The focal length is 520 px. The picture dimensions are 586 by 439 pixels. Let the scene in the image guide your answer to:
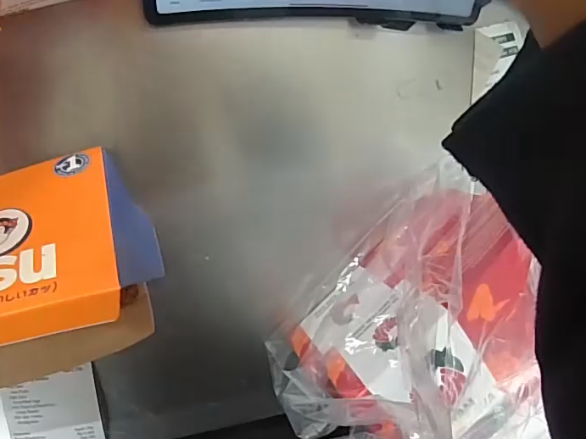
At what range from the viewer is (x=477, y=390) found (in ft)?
1.023

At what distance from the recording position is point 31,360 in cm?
30.4

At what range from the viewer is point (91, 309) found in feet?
0.659

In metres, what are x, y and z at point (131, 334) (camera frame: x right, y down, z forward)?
(-0.106, 0.075, 0.326)

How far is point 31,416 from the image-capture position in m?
0.349

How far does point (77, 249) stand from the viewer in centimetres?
22.0

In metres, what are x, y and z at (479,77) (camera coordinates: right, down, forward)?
(0.202, -0.151, 0.515)

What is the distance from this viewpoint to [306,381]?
0.324m

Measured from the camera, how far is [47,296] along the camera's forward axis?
201mm

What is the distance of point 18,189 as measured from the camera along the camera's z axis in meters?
0.253

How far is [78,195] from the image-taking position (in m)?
0.247
